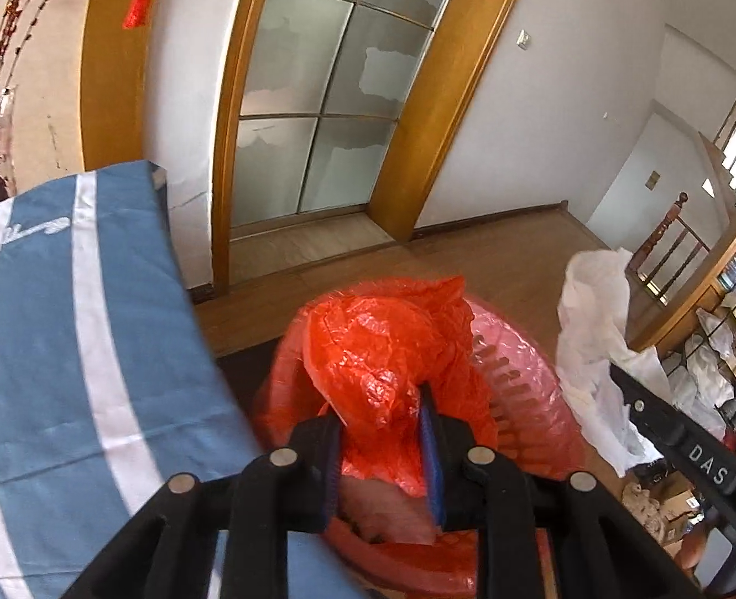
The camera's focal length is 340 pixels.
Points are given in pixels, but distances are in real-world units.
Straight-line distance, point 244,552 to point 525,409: 34.3 centimeters.
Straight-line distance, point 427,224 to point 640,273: 315.1 centimeters.
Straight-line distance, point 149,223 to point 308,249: 123.9 centimeters.
